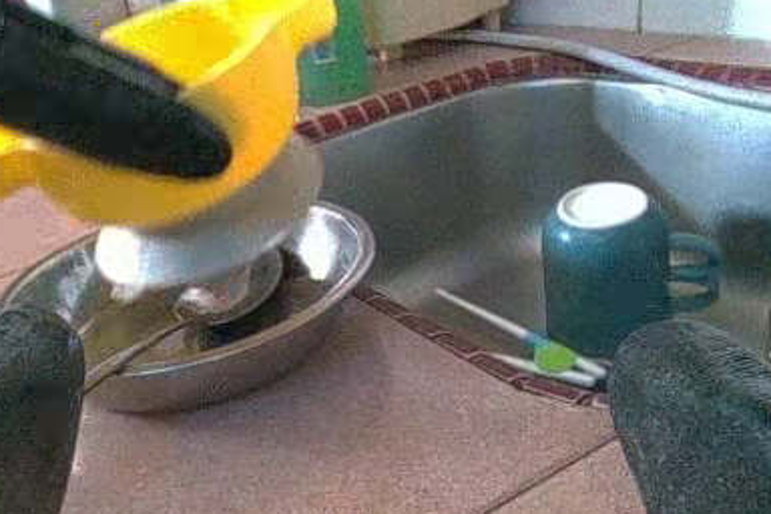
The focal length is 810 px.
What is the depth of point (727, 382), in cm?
7.6
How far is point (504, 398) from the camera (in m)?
0.245
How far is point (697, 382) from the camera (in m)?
0.079
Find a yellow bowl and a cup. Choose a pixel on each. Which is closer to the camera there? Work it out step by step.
Yellow bowl: pixel (233, 75), depth ≈ 24.5 cm
Cup: pixel (611, 270), depth ≈ 48.2 cm
Depths: 24.5 < 48.2
Answer: yellow bowl
